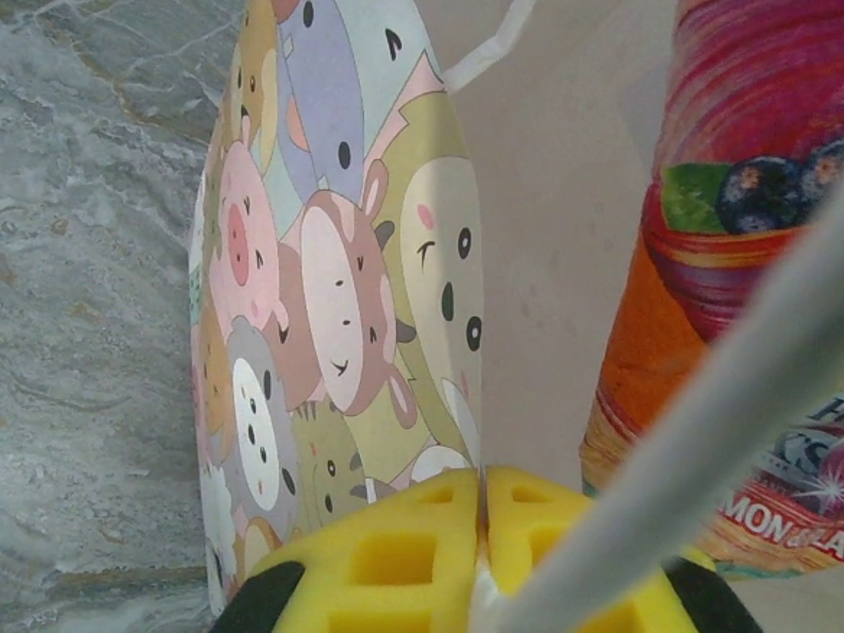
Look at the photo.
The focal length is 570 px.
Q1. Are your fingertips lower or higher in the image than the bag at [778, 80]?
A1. The fingertips are lower in the image.

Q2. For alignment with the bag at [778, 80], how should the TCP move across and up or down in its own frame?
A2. Move the gripper 4.1 cm right and 6.4 cm up.

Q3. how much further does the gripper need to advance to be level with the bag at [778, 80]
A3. It's 1.4 cm.

